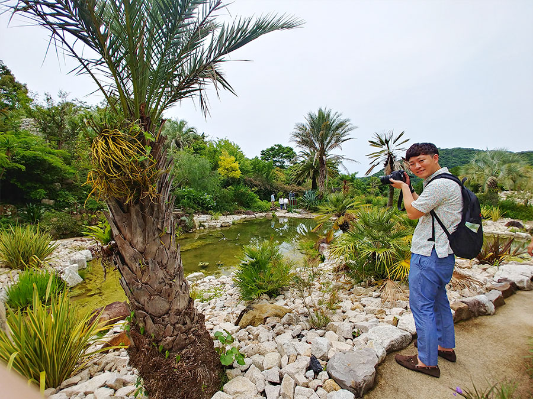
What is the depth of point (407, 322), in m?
2.508
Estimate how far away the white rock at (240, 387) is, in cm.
187.7
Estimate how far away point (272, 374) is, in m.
2.000
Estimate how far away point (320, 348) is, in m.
2.172
